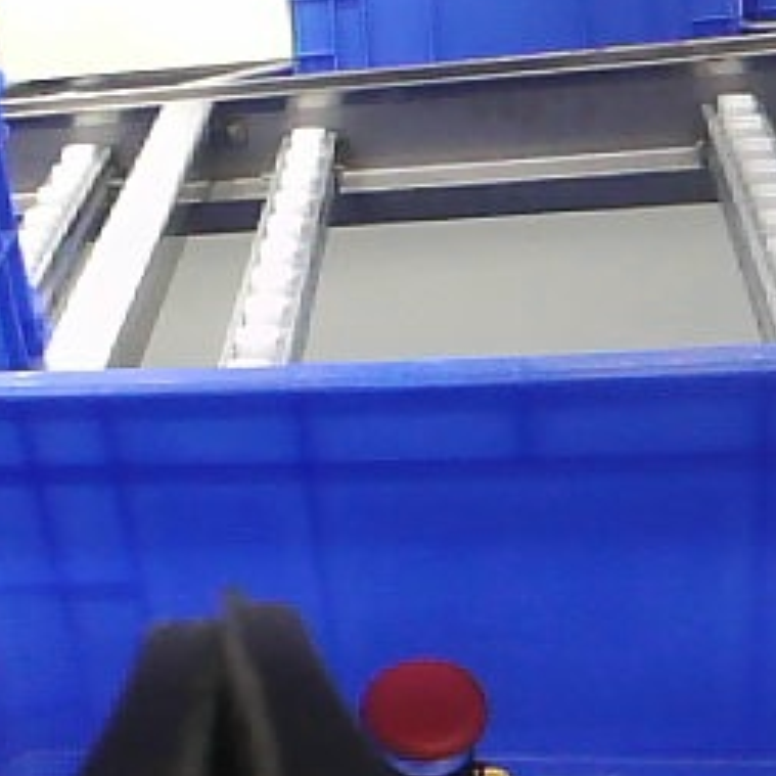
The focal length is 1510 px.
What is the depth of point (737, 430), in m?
0.457
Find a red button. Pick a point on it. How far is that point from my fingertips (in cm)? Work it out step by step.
Where the fingertips would meet: pixel (231, 729), depth ~ 11.7 cm
Red button: pixel (424, 710), depth ~ 46.4 cm
Forward = object depth - fingertip depth = 46.4 - 11.7 = 34.7 cm
Right of the fingertips ~ 6.8 cm
Down from the fingertips ~ 8.9 cm
Distance = sqrt(forward**2 + right**2 + down**2) = sqrt(34.7**2 + 6.8**2 + 8.9**2) = 36.5 cm
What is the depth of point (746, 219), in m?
0.930
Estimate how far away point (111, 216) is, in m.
1.124
